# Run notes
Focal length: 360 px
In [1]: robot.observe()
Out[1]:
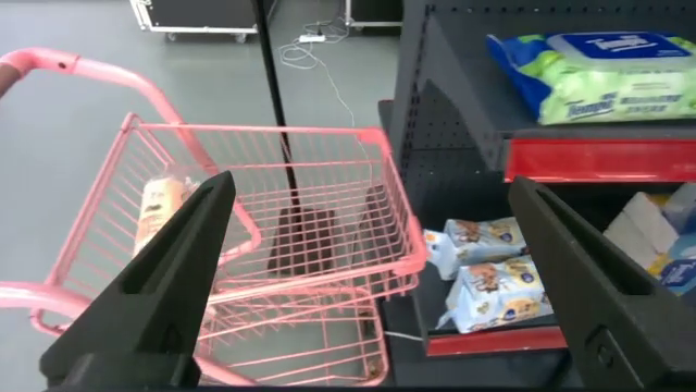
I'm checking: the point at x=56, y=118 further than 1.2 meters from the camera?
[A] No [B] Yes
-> B
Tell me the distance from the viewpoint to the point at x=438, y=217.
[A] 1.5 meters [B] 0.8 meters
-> B
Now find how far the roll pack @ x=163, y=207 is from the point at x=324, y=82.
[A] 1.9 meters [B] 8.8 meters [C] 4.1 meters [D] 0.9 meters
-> A
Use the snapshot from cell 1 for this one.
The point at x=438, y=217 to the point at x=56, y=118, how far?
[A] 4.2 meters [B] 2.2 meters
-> B
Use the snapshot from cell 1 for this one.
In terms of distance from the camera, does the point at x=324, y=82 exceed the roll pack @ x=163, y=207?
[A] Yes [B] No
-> A
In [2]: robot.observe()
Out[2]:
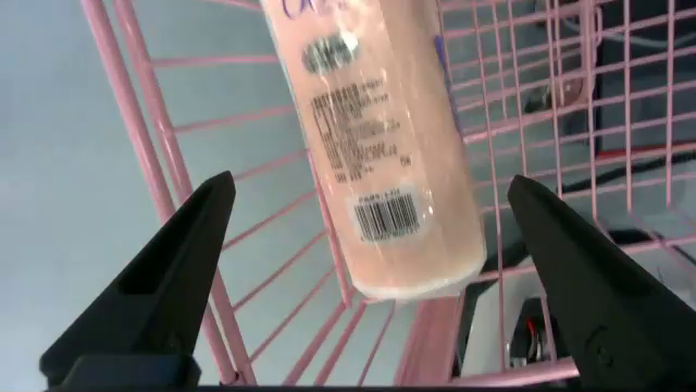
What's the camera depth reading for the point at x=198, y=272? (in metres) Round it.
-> 0.1 meters
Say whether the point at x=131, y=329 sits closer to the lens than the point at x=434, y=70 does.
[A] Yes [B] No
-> A
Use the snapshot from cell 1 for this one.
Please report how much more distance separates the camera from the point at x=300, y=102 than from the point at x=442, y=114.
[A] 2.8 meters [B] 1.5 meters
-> B
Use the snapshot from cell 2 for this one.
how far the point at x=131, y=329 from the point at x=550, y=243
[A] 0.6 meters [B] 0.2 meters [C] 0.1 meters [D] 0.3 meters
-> C
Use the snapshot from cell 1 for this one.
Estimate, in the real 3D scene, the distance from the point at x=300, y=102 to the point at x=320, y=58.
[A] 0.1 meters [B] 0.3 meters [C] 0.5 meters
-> C
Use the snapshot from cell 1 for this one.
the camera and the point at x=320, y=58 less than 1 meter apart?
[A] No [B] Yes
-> A
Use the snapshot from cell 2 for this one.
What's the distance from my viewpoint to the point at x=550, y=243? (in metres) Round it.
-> 0.1 meters
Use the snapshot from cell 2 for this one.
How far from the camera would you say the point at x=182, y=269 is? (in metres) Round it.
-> 0.1 meters
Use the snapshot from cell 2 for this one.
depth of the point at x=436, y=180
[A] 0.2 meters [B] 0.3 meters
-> A
